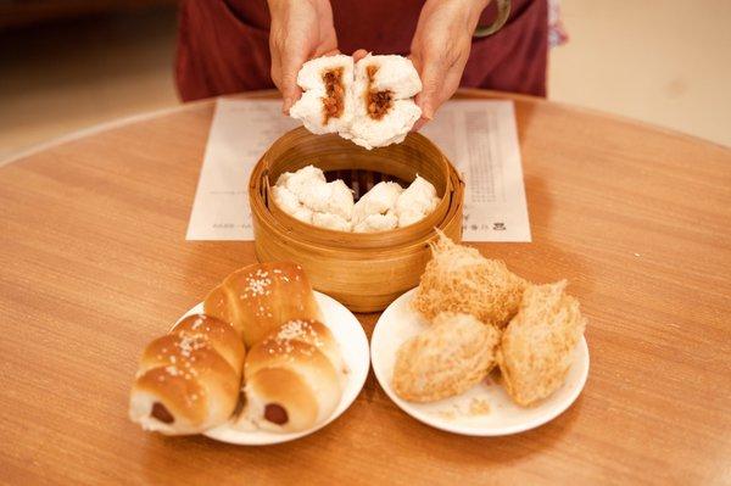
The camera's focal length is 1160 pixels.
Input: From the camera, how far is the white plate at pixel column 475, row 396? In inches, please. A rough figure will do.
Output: 32 inches
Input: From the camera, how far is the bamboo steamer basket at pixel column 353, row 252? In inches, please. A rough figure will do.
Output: 34 inches
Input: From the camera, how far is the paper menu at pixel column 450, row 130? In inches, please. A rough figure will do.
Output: 44 inches
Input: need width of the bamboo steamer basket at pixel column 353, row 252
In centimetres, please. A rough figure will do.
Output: 16 centimetres
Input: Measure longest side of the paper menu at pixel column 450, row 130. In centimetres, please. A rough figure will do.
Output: 29 centimetres
